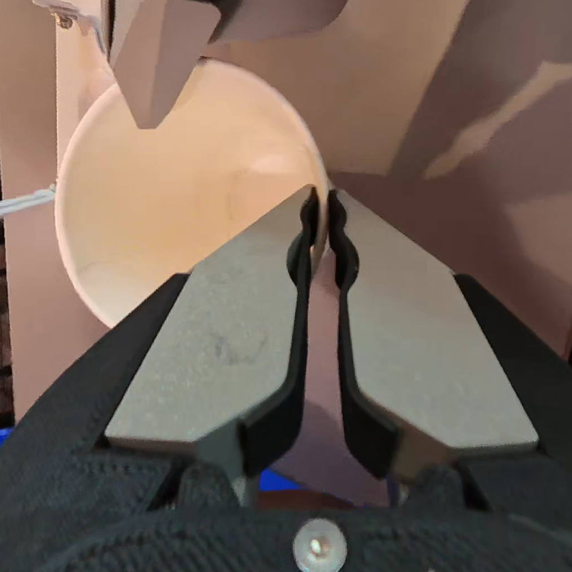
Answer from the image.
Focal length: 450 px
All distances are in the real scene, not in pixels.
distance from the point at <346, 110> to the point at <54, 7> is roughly 9.7 inches
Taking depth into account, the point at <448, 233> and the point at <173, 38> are 5.9 inches apart.
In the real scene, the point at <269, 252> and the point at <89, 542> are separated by 2.4 inches, point to point.
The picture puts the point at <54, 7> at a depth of 12.6 inches.
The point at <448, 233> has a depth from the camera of 8.1 inches.
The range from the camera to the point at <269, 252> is 4.0 inches.
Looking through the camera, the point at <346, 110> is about 8.9 inches away.
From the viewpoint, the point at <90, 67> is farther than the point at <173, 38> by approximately 10.2 inches.
